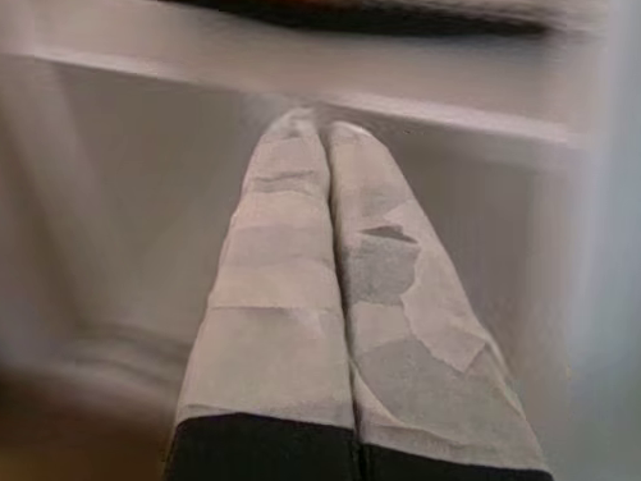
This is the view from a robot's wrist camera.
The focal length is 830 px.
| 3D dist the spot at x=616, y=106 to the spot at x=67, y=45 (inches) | 22 |
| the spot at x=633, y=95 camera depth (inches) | 21 |
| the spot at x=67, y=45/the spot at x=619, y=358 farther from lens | spot at x=67, y=45 |
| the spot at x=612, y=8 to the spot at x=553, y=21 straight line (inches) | 8 |
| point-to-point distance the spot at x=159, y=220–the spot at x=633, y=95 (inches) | 34 |
